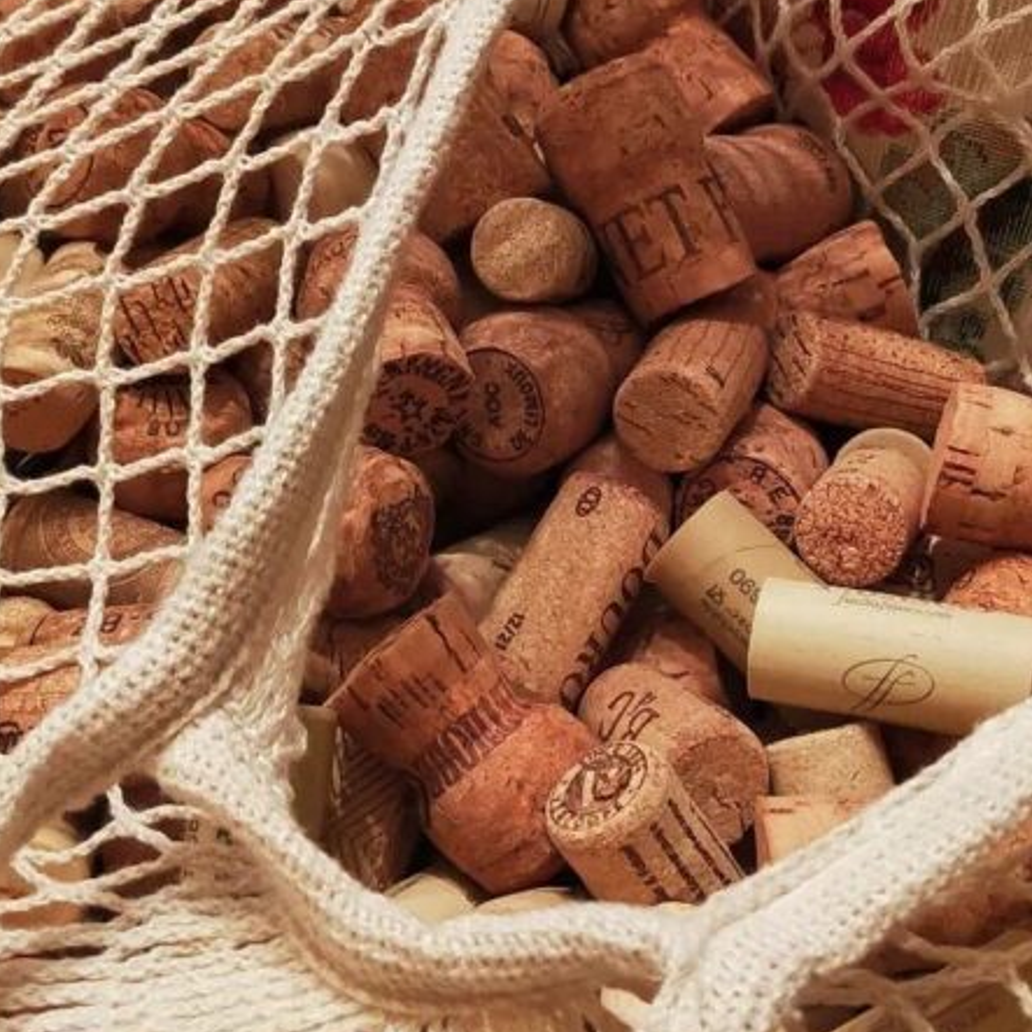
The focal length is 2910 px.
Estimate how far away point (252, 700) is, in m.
0.402
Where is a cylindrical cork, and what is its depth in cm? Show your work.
Position in the image: (464, 746)
Endpoints: (397, 630), (546, 879)
Span in pixels = sqrt((546 - 397)^2 + (879 - 630)^2) = 290 px
Physical span ≈ 4.4 cm
Depth = focal length * physical span / span in pixels = 2910 * 4.4 / 290 = 44.2 cm
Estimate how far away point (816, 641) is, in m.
0.444
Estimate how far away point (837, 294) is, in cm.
51.6
